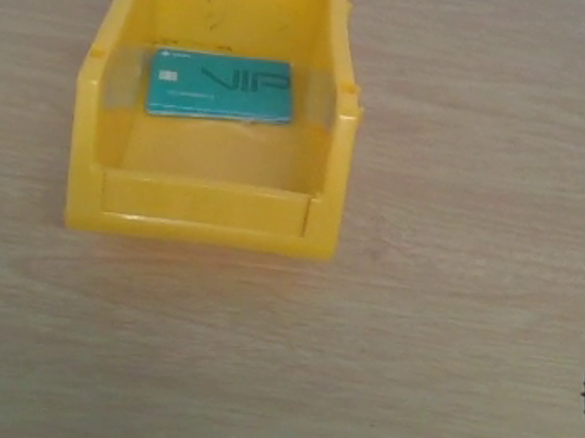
Ignoring sideways offset, the thin credit card is ahead of the fingertips along the gripper's pointing direction by 297 millimetres.
Looking through the camera, the yellow bin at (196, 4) is about 400 millimetres away.
The side offset from the fingertips to the yellow bin works out to 56 millimetres left.
